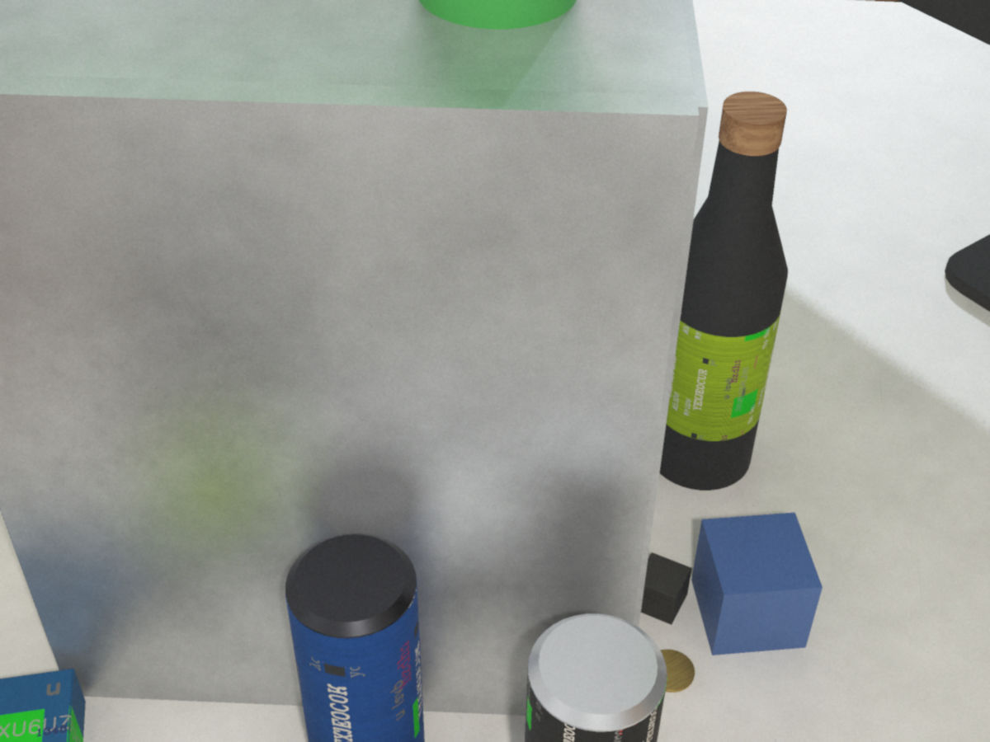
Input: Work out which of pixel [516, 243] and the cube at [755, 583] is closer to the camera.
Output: Pixel [516, 243]
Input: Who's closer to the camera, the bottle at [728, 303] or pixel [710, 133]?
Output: The bottle at [728, 303]
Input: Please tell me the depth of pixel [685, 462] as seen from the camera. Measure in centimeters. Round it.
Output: 74cm
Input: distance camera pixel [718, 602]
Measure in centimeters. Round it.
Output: 64cm
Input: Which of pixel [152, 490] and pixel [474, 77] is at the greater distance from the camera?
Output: Pixel [152, 490]
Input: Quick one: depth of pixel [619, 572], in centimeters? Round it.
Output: 56cm
